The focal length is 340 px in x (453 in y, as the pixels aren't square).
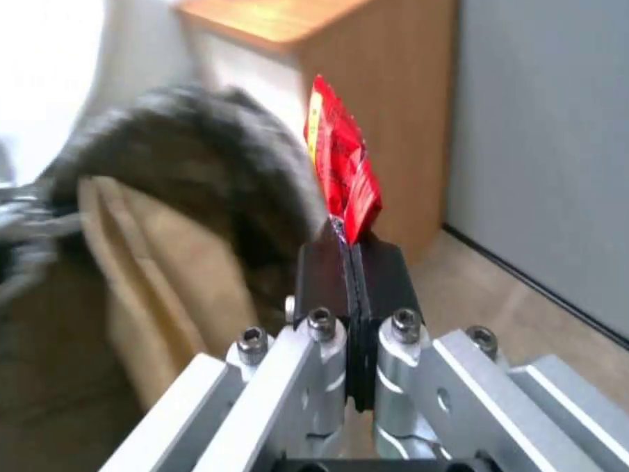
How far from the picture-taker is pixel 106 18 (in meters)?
0.53

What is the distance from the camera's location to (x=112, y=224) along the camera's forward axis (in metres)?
0.24

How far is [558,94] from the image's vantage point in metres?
0.48

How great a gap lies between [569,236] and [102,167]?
658mm

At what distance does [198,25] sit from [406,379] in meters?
0.60

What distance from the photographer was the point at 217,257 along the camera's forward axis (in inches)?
10.81

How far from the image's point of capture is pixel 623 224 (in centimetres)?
48.2

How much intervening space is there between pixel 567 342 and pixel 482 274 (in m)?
0.17

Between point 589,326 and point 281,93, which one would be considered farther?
point 589,326

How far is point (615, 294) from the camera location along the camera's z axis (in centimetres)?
53.8

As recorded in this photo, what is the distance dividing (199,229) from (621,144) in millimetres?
535

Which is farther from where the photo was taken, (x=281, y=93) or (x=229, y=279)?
(x=281, y=93)

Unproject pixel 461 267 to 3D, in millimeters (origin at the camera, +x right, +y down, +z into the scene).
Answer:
(316, 50, 724)

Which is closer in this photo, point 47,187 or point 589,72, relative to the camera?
point 47,187

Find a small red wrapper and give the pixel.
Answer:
[340,170]

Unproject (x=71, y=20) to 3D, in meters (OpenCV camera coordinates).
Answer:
(-0.371, -0.247, 0.509)

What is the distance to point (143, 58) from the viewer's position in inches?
25.03

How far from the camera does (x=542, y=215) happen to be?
0.58 metres
